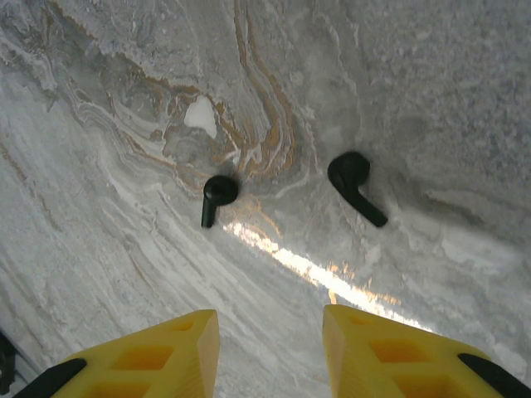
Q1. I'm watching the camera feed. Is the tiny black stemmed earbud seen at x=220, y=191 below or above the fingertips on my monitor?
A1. above

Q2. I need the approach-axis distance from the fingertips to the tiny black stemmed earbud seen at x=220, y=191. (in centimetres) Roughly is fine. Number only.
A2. 7

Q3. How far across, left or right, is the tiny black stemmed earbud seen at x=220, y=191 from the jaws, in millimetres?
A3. left by 24

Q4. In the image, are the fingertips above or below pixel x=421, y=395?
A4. above

